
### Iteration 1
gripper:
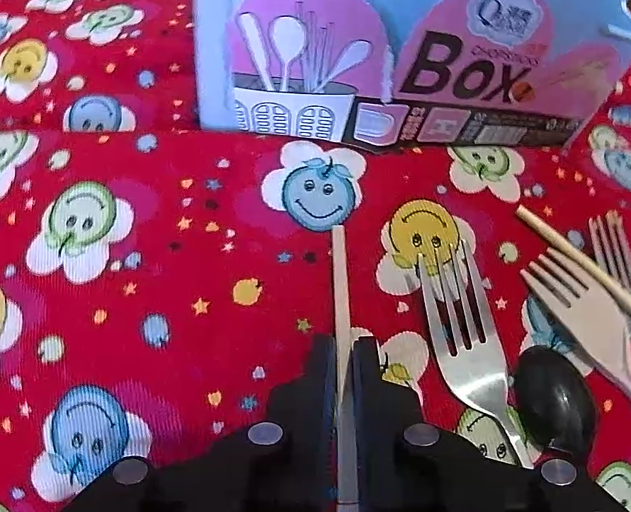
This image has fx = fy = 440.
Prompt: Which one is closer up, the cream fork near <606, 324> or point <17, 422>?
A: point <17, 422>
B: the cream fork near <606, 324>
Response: A

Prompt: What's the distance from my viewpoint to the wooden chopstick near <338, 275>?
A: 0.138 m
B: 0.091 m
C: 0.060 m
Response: A

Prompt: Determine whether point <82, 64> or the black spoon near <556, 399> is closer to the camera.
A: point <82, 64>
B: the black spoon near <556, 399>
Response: B


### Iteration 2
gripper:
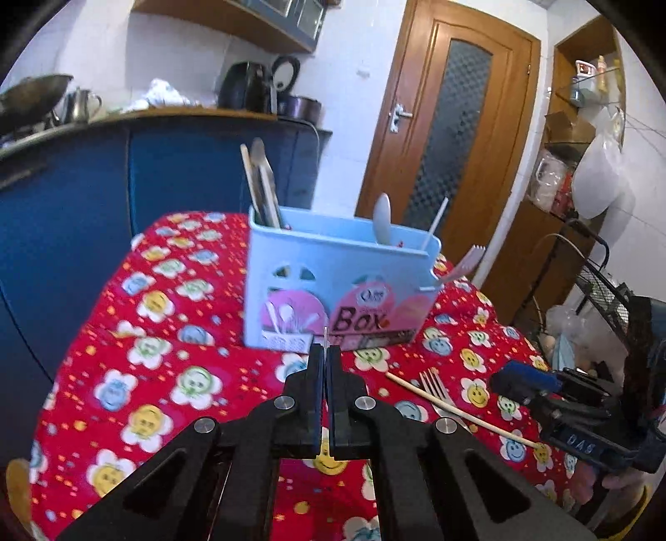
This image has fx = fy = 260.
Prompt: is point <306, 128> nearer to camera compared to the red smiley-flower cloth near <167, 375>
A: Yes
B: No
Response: B


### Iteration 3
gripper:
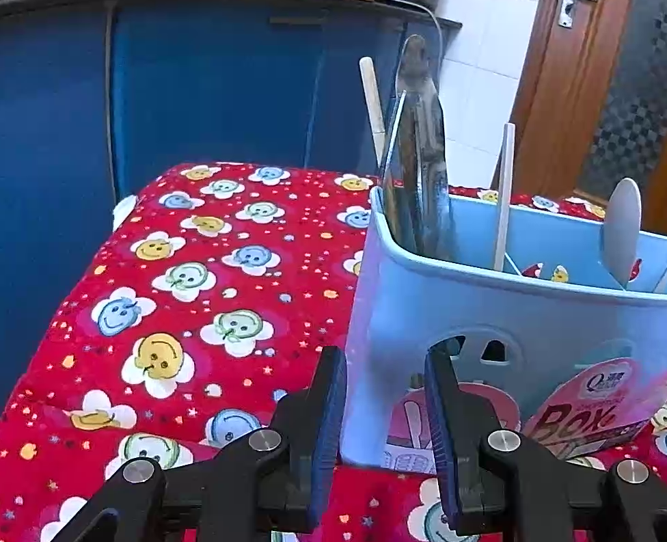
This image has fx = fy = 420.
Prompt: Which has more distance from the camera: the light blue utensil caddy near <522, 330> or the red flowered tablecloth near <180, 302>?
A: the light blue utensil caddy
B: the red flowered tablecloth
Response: B

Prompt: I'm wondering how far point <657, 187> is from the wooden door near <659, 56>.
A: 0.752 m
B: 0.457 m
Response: B

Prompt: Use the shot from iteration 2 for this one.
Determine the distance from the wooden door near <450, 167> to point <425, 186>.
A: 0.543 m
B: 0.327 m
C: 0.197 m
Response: C

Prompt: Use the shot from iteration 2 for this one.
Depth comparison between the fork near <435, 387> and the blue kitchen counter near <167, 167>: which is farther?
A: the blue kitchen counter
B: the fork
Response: A


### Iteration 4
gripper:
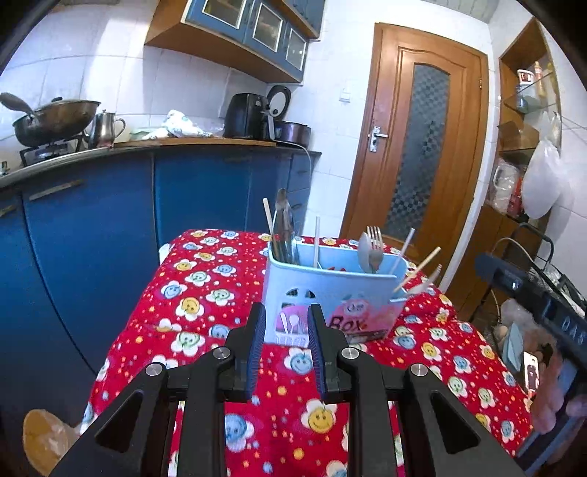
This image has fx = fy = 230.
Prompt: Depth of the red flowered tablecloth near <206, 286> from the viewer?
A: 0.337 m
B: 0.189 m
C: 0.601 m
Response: A

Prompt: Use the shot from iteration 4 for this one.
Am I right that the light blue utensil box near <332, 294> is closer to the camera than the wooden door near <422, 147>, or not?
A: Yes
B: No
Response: A

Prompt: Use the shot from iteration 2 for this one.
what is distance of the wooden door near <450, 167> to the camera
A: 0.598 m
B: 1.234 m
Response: B

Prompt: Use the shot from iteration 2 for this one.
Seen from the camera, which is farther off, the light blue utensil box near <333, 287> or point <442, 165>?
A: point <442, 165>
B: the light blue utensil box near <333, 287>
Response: A

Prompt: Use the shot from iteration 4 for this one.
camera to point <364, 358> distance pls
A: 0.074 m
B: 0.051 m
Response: A

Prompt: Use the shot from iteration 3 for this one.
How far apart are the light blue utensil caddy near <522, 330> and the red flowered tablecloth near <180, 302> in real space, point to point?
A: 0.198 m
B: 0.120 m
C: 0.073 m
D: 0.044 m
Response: A

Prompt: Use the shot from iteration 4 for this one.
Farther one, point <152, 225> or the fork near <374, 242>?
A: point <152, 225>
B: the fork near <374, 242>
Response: A

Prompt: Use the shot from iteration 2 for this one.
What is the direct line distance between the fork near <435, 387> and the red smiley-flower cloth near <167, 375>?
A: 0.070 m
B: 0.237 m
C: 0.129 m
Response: B

